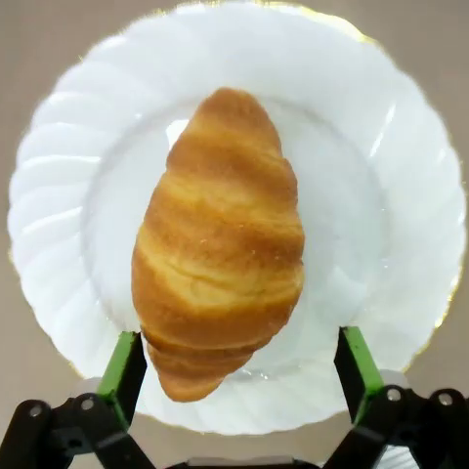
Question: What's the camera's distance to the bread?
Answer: 116 millimeters

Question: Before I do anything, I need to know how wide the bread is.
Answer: 63 millimeters

